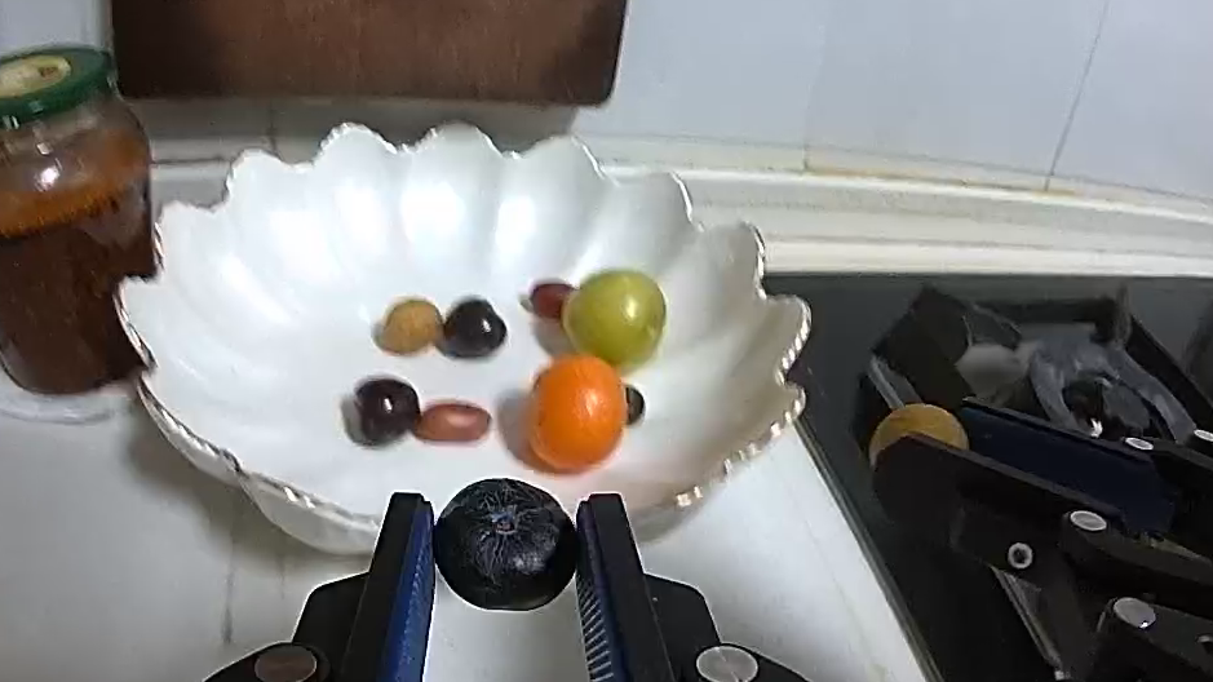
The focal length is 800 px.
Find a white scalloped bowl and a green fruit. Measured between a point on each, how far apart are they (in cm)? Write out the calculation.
White scalloped bowl: pixel (257, 314), depth ≈ 36.8 cm
Green fruit: pixel (616, 308), depth ≈ 35.1 cm
Gap across the image ≈ 16.8 cm
Depth gap = 36.8 − 35.1 = 1.7 cm
Total distance = √(gap across the image² + depth gap²) = √(16.8² + 1.7²) = 16.9 cm
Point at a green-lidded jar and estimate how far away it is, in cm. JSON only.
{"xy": [43, 162], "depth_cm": 27.5}
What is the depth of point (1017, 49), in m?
0.467
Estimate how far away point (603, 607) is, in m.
0.094
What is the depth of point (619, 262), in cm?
42.3
